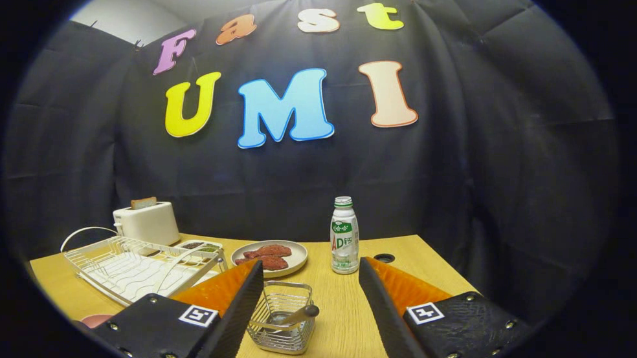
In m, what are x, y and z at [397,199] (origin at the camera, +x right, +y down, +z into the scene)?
(0.254, 0.075, 0.644)

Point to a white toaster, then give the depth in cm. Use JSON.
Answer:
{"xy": [147, 223], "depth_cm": 47.2}

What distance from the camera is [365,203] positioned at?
2.155ft

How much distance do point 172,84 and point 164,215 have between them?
701mm

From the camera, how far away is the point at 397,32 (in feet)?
2.033

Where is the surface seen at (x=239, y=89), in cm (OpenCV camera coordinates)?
(-29.5, -38.9, 69.7)

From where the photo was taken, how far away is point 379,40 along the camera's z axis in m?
0.632

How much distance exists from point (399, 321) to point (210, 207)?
787mm

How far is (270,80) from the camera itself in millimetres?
683

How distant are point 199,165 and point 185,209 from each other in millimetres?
214

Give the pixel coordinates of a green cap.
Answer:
[384, 258]

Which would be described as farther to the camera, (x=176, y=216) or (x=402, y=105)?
(x=176, y=216)

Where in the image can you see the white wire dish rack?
(134, 267)

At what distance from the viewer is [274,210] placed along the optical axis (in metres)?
0.693

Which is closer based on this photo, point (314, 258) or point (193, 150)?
point (314, 258)

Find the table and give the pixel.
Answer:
(346, 338)

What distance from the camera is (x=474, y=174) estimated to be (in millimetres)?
585

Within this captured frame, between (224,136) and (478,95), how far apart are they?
0.911 metres

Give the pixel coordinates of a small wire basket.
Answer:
(281, 324)

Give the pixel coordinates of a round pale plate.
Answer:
(296, 260)

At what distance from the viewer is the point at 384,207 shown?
650mm

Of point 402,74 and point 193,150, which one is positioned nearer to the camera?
point 402,74

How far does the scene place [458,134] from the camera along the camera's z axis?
1.984 ft
